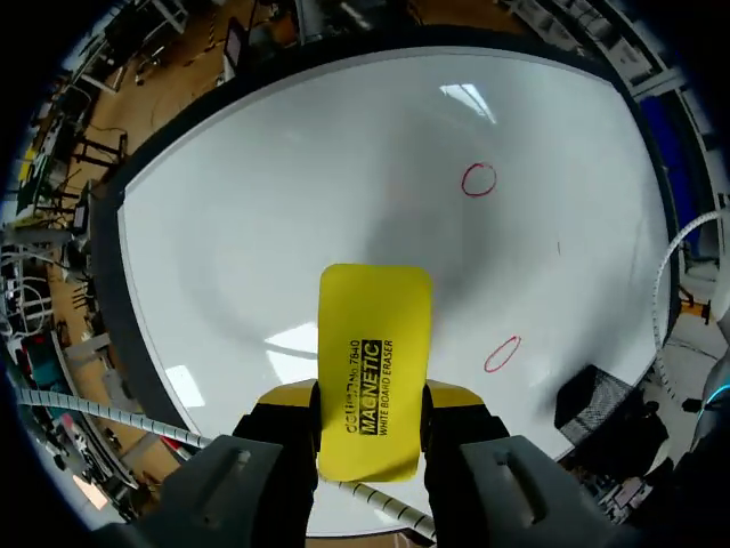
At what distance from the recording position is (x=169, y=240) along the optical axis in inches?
6.75

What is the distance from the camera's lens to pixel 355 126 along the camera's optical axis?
0.550 ft

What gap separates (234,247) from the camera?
174 mm

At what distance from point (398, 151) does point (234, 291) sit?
0.18 metres

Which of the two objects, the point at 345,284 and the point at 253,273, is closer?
the point at 345,284

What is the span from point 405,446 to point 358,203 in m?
0.16

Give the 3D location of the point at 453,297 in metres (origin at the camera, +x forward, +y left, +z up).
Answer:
(0.182, -0.065, -0.014)

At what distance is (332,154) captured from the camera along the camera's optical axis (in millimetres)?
170

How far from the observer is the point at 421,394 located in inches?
3.46

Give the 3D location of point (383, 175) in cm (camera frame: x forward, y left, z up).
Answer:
(17.2, -1.0, 8.0)

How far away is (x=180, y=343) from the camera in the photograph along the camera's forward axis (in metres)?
0.18

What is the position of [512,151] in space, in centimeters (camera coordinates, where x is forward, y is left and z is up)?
(17.1, -13.1, 11.8)

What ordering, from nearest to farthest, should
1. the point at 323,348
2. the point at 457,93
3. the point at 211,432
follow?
the point at 323,348, the point at 457,93, the point at 211,432

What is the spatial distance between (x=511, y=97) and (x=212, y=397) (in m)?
0.44

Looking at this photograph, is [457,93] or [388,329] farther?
[457,93]

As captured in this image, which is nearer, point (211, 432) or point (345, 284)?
point (345, 284)

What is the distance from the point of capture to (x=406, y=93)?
0.17 meters

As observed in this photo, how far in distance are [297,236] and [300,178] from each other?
0.05 meters

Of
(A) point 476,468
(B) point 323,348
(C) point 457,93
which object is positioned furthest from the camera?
(C) point 457,93

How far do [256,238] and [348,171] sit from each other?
0.293 feet

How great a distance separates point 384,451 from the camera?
0.08 m

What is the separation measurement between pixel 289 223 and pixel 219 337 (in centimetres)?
12.0

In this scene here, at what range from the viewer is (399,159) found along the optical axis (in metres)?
0.17
